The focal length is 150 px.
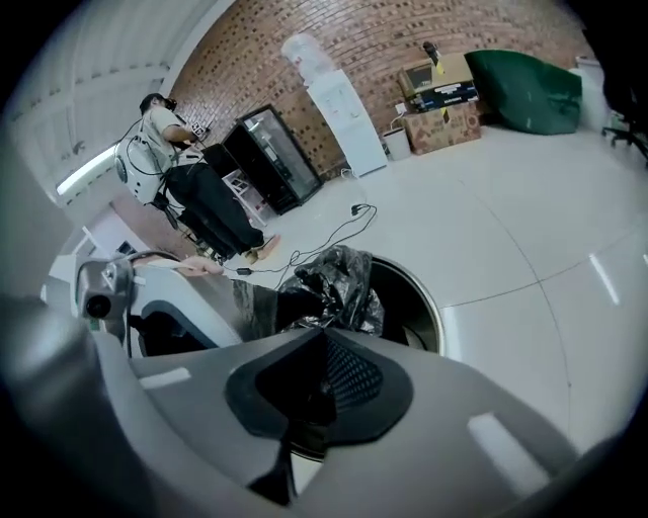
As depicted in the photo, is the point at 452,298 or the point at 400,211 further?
the point at 400,211

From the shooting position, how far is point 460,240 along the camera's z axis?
426 mm

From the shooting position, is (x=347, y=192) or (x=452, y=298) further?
(x=347, y=192)

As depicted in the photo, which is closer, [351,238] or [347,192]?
[351,238]

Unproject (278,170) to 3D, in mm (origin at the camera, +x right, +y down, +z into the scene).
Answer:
(-463, -847, 1418)

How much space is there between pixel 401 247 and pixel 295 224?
972 millimetres

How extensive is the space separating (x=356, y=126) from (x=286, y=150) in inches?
30.77

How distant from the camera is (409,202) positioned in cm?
70.1

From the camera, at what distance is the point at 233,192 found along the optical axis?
1553 mm

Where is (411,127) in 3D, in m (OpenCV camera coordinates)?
(0.671, -0.964, 0.881)

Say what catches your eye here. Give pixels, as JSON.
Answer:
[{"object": "crumpled black trash bag", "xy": [335, 286]}]

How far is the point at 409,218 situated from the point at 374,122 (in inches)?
50.83

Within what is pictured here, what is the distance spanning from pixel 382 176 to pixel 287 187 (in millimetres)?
969

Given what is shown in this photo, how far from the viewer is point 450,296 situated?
1.132 ft

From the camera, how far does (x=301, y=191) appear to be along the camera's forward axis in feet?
5.27

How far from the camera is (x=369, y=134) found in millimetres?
1002

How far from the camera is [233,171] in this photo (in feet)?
5.06

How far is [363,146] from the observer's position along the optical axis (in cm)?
108.4
